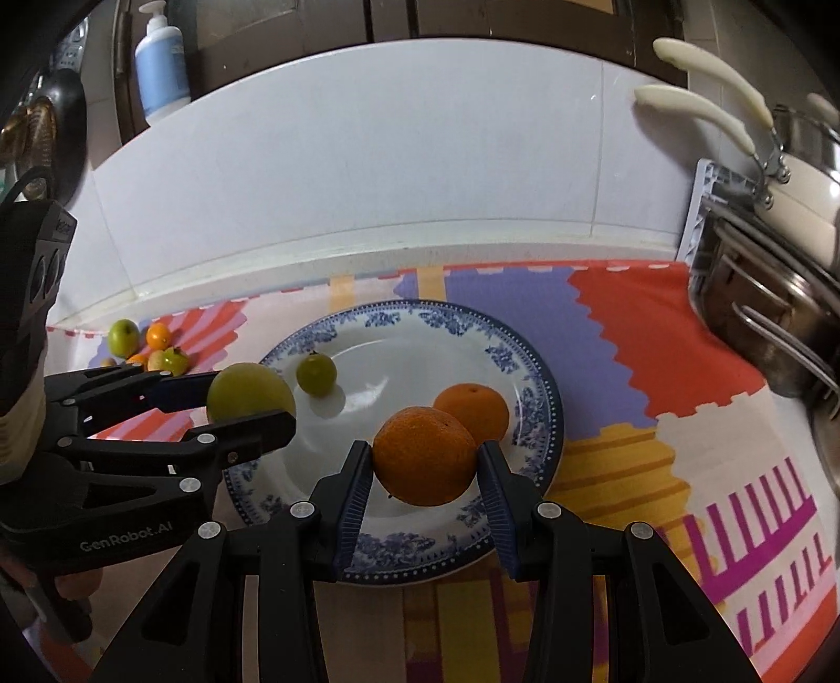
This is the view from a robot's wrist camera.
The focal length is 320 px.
With respect to the orange at pixel (424, 454), the large green fruit at pixel (243, 390) is positioned to the left in the frame.
In this photo, the way the large green fruit at pixel (243, 390) must go, left or right, to reach the blue-patterned white plate at pixel (398, 354) is right.
the depth move for the blue-patterned white plate at pixel (398, 354) to reach the large green fruit at pixel (243, 390), relative to the camera, is closer
With the blue-patterned white plate at pixel (398, 354) as reference, camera depth of the orange at pixel (424, 454): closer.
